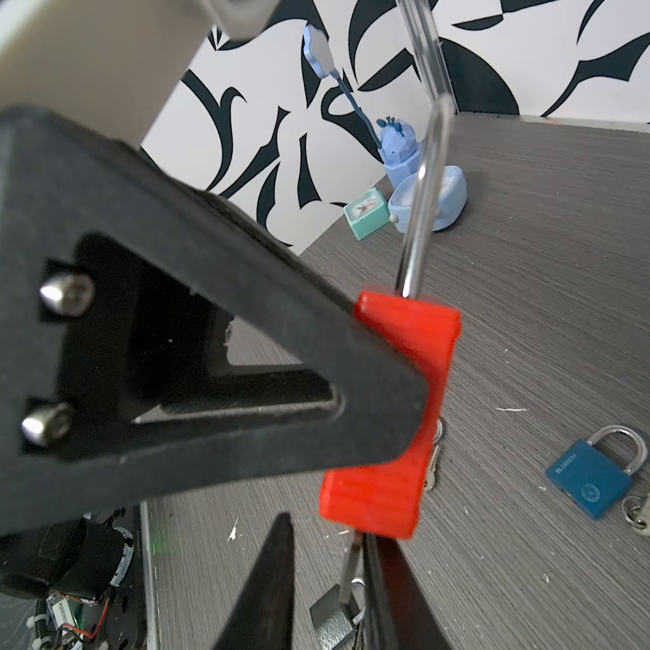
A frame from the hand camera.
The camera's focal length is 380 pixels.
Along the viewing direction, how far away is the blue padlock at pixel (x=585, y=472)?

The blue padlock at pixel (x=585, y=472) sits about 26.0 cm away.

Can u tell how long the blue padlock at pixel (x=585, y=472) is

Around 6.3 cm, longest side.

